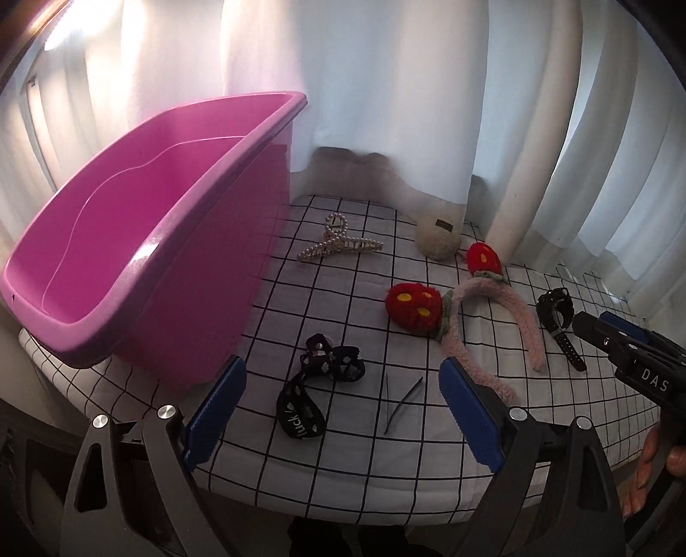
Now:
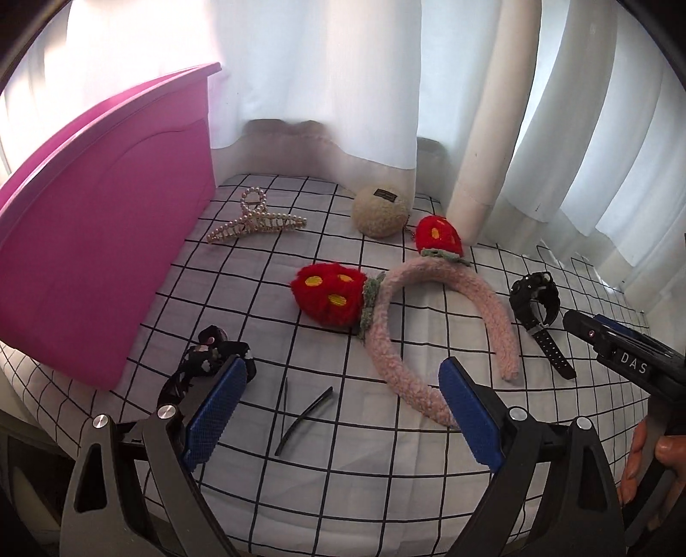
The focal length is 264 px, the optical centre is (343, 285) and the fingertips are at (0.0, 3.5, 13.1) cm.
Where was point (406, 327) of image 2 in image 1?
[465, 331]
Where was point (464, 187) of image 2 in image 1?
[503, 219]
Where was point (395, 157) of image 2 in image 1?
[452, 193]
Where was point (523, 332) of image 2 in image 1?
[546, 334]
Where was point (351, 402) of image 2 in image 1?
[434, 388]
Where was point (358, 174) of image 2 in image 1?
[418, 204]
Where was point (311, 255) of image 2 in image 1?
[389, 274]
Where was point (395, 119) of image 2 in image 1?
[455, 162]
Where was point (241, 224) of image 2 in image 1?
[328, 245]
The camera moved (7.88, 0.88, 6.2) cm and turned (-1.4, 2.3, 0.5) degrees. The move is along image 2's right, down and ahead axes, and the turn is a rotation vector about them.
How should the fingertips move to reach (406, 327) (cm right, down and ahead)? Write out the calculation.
In image 1: (465, 331)
Lens distortion: too large to triangulate
Depth by eye ≈ 23.6 cm
Right of the camera = (x - centre x) × depth / focal length = (406 - 343) × 23.6 / 264 = 5.6 cm
Down from the camera = (y - centre y) × depth / focal length = (327 - 285) × 23.6 / 264 = 3.8 cm
Offset = (right, down, depth) - fingertips = (5.6, 3.8, 23.6) - (0.0, 3.5, 13.1) = (5.6, 0.3, 10.5) cm
Would closing now pinch that exact spot? no
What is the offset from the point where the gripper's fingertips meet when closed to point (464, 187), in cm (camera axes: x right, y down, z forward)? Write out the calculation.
In image 1: (503, 219)
Lens distortion: too large to triangulate
Depth by eye ≈ 27.0 cm
Right of the camera ≈ 14.1 cm
Down from the camera ≈ -11.5 cm
Offset = (right, down, depth) - fingertips = (14.1, -11.5, 27.0) - (0.0, 3.5, 13.1) = (14.1, -15.0, 13.9) cm
Would closing now pinch that exact spot? no
